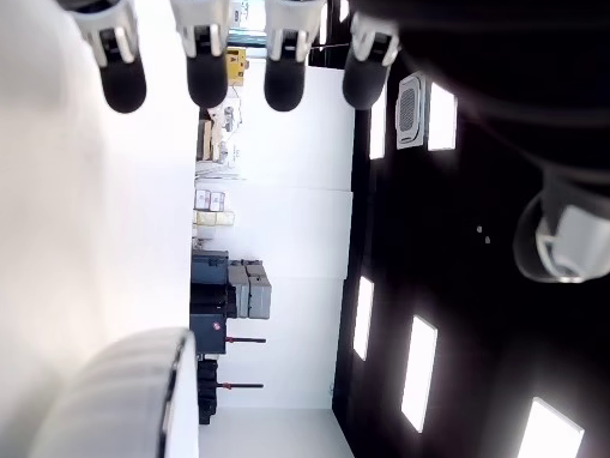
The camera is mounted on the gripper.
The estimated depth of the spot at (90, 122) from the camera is 13 cm.
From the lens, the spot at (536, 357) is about 179 cm away.
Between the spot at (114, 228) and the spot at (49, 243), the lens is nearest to the spot at (49, 243).
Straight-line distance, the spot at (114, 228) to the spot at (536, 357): 197 cm.
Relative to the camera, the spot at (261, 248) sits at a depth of 346 cm.
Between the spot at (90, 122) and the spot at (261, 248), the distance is 334 cm.
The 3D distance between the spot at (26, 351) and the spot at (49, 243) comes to 3 cm.
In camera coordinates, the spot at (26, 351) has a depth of 9 cm.
